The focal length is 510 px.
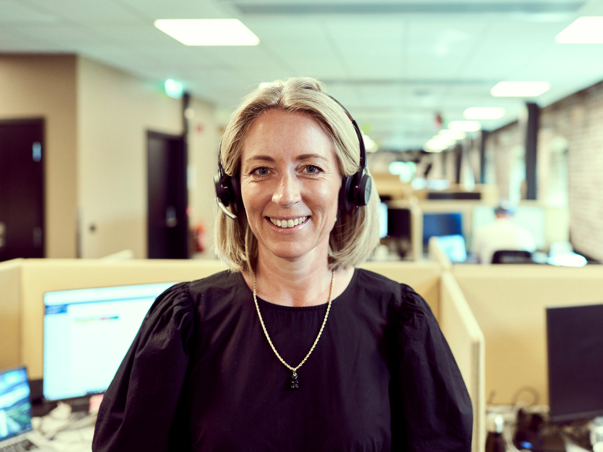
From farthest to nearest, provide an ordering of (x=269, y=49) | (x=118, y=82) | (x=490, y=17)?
(x=118, y=82) → (x=269, y=49) → (x=490, y=17)

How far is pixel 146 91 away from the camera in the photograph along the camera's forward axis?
20.0ft

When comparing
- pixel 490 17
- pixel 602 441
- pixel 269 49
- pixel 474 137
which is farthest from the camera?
pixel 474 137

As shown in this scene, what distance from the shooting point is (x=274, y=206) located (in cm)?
93

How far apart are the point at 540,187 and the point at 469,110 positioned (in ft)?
6.26

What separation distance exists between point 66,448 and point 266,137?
1101mm

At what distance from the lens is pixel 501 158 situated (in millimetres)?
12435

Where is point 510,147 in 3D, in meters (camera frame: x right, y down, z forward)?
(4.79, -1.79, 11.60)

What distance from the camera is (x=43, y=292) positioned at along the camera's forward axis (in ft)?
5.70

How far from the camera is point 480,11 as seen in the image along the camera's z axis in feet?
11.3

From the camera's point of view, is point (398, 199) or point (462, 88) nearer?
point (398, 199)

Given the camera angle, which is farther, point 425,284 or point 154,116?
point 154,116

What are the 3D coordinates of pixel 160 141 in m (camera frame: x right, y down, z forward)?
(-1.85, -1.10, 6.69)

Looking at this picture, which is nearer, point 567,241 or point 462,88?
point 567,241

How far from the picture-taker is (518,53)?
4.70 meters

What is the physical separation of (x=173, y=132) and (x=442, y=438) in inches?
257

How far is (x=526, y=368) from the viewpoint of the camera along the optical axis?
5.47 feet

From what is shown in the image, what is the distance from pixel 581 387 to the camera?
152 centimetres

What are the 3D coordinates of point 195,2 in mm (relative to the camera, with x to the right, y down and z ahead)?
(-698, -1477, 3364)

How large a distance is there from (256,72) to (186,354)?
16.9 ft

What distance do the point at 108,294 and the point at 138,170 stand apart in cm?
460

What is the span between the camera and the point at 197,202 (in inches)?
306

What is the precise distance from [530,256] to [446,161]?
2026 centimetres
